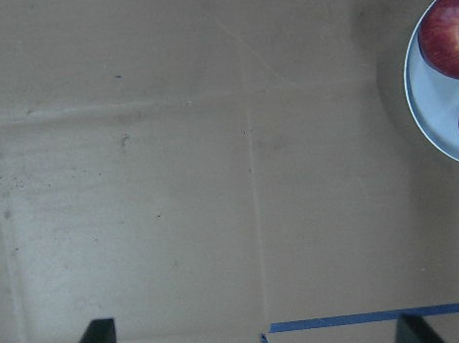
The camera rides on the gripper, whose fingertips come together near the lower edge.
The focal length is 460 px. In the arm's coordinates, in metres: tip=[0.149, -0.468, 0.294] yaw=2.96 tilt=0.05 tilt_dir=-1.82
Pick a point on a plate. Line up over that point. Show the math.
Plate: pixel (435, 96)
Going straight down, the gripper lands at: (231, 208)
Error right in the image: about 0.198 m
Error up in the image: about 0.107 m
Image right, in the arm's axes = (cos(yaw), sin(yaw)) = (cos(2.96), sin(2.96)) = (-0.984, 0.181)
Image up, in the arm's axes = (-sin(yaw), cos(yaw)) = (-0.181, -0.984)
Move = error right * image right + error up * image up = 0.198 * (-0.984, 0.181) + 0.107 * (-0.181, -0.984) = (-0.214, -0.069) m
New position = tip + move = (0.149, -0.468) + (-0.214, -0.069) = (-0.065, -0.537) m
Length of the move = sqrt((-0.214)^2 + (-0.069)^2) = 0.225 m
Already lined up (within 0.02 m)? 0.225 >= 0.02, so no
